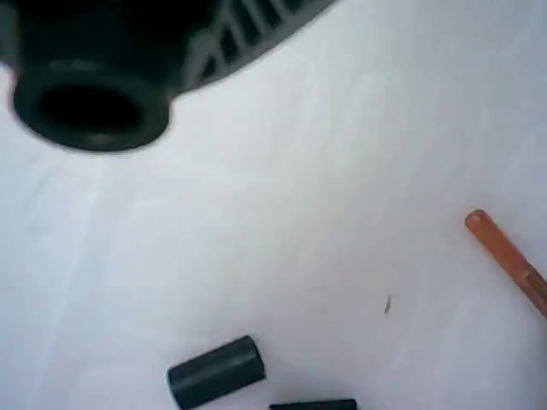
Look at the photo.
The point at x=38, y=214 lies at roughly thirty-one centimetres from the camera.
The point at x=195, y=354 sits twenty-nine centimetres from the camera.
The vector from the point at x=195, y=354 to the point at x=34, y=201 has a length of eighteen centimetres.
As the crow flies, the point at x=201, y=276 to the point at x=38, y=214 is fourteen centimetres.
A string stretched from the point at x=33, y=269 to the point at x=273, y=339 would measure nineteen centimetres.
